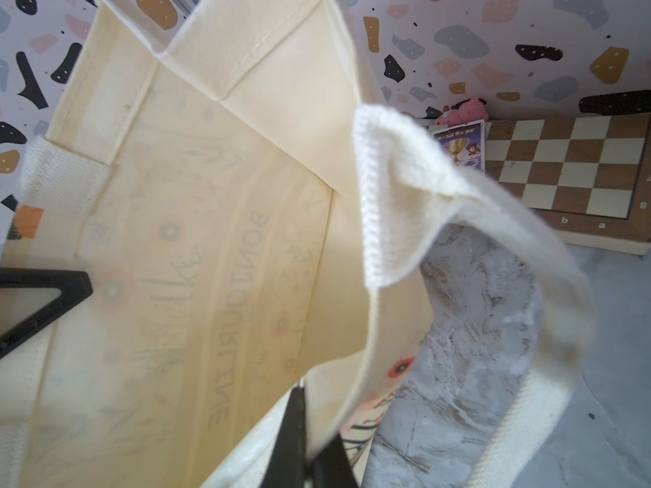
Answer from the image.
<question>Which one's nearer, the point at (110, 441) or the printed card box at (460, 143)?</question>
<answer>The point at (110, 441).</answer>
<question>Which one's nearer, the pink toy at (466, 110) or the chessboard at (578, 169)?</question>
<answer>The chessboard.</answer>
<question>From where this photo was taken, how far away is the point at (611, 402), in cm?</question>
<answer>About 24.7 cm.</answer>
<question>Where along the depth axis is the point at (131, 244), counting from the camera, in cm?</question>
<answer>About 18.0 cm.</answer>
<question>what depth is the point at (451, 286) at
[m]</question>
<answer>About 0.340 m.</answer>
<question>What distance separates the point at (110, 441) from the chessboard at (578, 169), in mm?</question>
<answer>About 463 mm.</answer>
